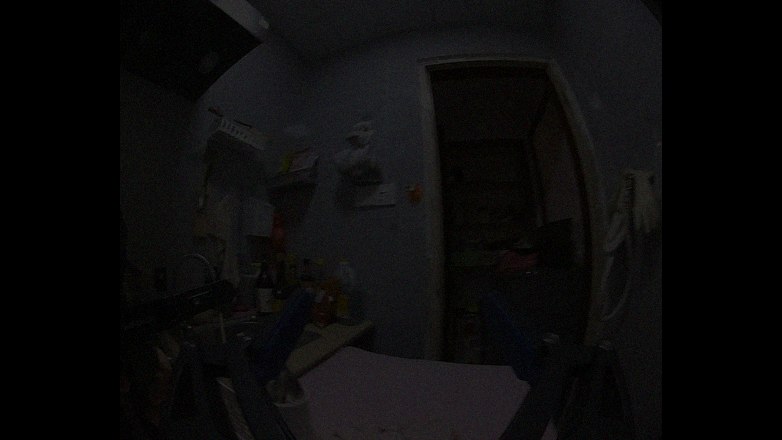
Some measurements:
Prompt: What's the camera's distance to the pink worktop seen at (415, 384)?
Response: Maybe 0.36 metres.

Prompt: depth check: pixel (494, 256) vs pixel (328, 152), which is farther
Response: It would be pixel (494, 256).

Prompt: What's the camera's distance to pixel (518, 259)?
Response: Maybe 1.55 metres.

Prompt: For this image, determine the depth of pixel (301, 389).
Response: It's about 0.17 metres away.

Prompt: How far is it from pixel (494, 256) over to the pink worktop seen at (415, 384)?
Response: Around 1.68 metres.

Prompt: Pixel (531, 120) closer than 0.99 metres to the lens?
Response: no

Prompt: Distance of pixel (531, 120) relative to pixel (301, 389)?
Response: Close to 2.24 metres.

